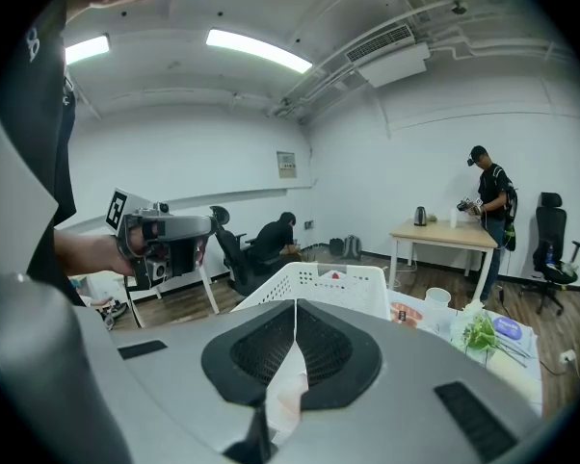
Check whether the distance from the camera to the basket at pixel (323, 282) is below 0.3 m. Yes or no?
No
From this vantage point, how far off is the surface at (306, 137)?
Looks like 3.05 m.
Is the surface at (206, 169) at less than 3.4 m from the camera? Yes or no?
Yes
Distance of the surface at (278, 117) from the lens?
Estimated at 2.64 m.
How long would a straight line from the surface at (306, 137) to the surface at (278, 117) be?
The distance is about 0.79 m.
